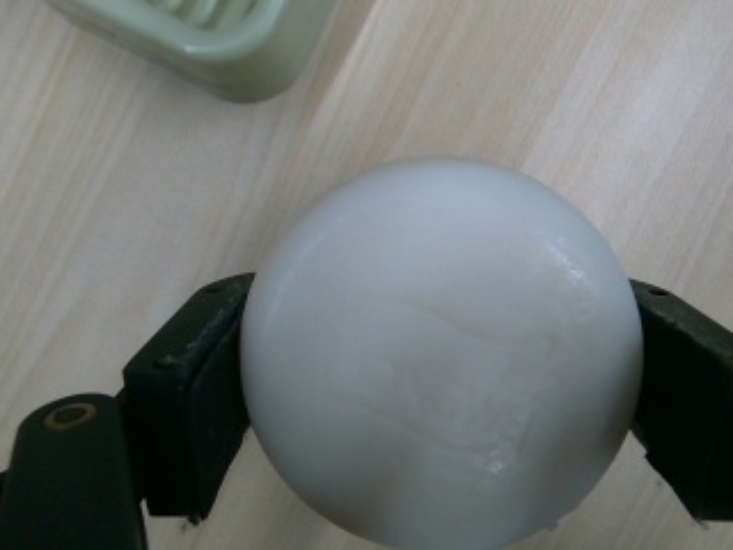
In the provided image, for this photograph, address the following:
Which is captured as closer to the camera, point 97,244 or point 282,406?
point 282,406

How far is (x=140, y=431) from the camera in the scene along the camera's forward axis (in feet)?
0.223

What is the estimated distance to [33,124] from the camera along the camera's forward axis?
0.518 ft

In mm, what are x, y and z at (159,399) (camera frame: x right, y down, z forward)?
(-27, 17, 67)

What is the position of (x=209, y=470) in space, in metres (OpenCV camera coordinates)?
(-0.023, 0.028, 0.073)

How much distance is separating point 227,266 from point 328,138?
52 mm

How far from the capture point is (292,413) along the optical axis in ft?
0.248

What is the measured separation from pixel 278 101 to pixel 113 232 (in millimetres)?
67

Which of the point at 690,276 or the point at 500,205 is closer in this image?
the point at 500,205

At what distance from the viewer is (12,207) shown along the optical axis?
0.526 ft

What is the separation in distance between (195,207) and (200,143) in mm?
20

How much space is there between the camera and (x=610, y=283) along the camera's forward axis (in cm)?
7.3

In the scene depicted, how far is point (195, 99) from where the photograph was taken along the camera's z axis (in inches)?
6.14

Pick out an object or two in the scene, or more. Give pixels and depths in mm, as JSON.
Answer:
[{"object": "ball", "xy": [443, 354], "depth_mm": 71}, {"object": "tray", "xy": [209, 35], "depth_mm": 124}]

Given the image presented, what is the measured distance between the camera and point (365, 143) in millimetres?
156

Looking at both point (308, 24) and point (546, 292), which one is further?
point (308, 24)

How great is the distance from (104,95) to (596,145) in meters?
0.155

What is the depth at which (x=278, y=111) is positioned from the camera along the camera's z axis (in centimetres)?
15.6
